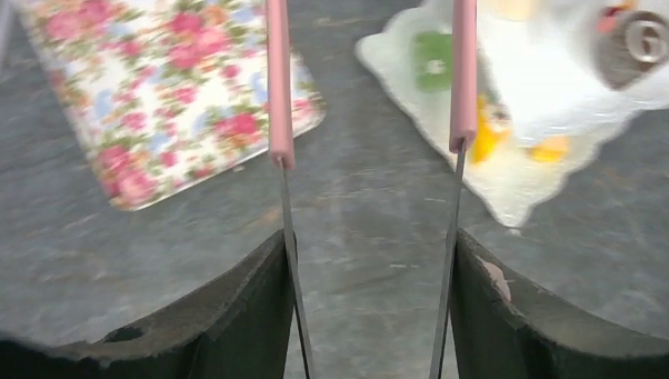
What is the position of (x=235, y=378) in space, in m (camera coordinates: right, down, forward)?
(-0.017, 0.033, 0.087)

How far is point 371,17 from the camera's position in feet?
1.714

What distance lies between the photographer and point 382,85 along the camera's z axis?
1.660 ft

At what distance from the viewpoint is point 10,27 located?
0.490 m

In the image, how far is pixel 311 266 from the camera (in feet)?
1.508

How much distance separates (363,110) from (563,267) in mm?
262

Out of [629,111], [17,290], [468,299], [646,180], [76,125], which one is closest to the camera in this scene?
[468,299]

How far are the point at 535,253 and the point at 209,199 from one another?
0.328m

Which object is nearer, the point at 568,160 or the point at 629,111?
the point at 629,111

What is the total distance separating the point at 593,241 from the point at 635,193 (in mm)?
78

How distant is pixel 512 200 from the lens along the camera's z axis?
18.56 inches

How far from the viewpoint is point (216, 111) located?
0.482m

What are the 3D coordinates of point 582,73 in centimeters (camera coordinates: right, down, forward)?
(20.8, -9.7, 38.3)

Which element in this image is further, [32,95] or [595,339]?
[32,95]

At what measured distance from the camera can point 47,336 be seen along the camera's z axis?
43.1 centimetres

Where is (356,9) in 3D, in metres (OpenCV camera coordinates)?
(0.024, -0.198, 0.523)

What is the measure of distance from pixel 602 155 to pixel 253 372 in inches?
20.50

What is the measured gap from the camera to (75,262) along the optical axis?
44.6 centimetres

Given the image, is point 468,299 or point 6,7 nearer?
point 468,299

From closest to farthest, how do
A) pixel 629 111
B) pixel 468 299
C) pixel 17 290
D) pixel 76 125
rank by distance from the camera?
pixel 468 299 < pixel 629 111 < pixel 17 290 < pixel 76 125

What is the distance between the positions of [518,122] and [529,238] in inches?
6.74

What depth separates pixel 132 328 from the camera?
8.4cm

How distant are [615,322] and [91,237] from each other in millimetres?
514
